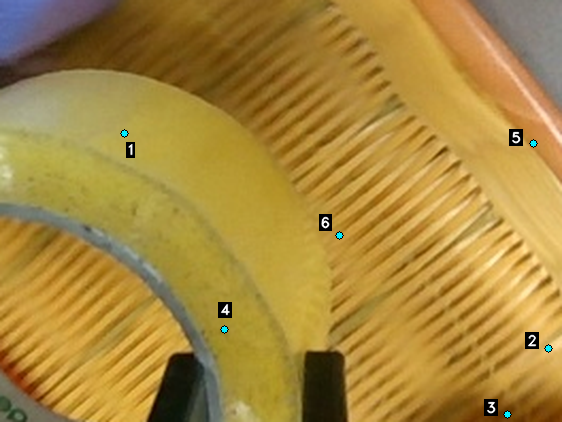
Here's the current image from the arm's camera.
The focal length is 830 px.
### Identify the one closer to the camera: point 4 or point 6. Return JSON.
{"value": "point 4"}

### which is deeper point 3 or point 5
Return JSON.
{"value": "point 3"}

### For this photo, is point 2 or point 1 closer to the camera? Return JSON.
{"value": "point 1"}

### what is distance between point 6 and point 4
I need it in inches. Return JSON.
{"value_in": 5.2}

